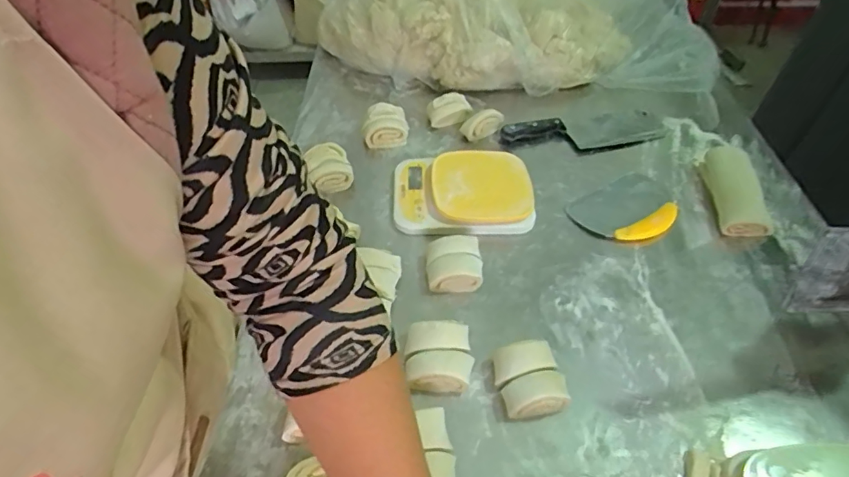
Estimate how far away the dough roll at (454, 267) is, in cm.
64.2
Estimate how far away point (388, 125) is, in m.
0.80
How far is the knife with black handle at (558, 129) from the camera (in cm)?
83.6
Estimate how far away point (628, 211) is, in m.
0.72
